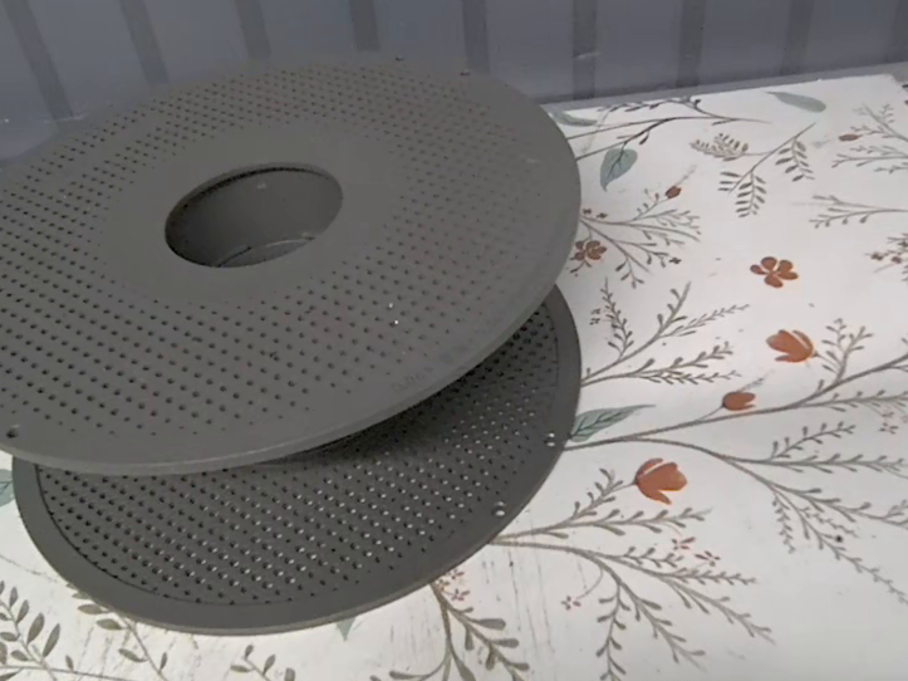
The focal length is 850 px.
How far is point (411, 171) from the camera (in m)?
0.267
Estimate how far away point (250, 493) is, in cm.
26.8
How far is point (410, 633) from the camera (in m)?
0.230
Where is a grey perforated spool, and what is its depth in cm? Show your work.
Position in the image: (288, 542)
Opposite edges: (66, 575), (574, 415)
Size in the image = √((574 - 66)² + (575 - 415)²) = 533 px
Physical size ≈ 16.3 cm
Depth = focal length · physical size / size in the image = 850 · 16.3 / 533 = 26.0 cm
